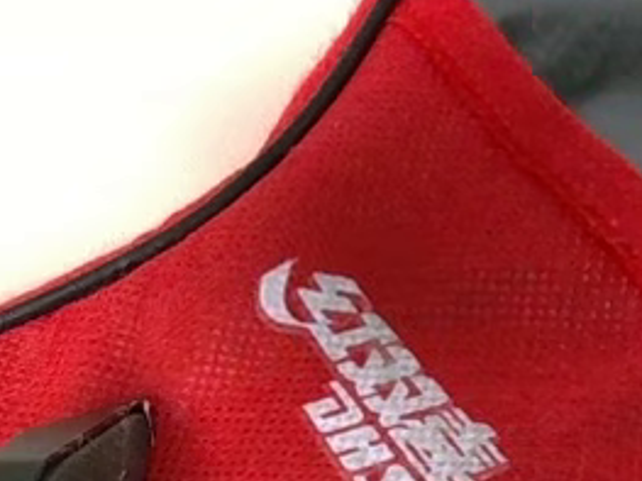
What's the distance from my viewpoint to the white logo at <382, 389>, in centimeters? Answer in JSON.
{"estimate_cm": 10.3}
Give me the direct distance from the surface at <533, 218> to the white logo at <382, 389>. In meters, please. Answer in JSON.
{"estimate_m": 0.028}
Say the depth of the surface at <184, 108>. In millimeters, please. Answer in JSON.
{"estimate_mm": 131}
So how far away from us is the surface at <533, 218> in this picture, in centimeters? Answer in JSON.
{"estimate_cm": 11.2}
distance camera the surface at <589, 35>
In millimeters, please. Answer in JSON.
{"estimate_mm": 125}
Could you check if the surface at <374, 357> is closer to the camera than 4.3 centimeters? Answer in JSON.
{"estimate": false}
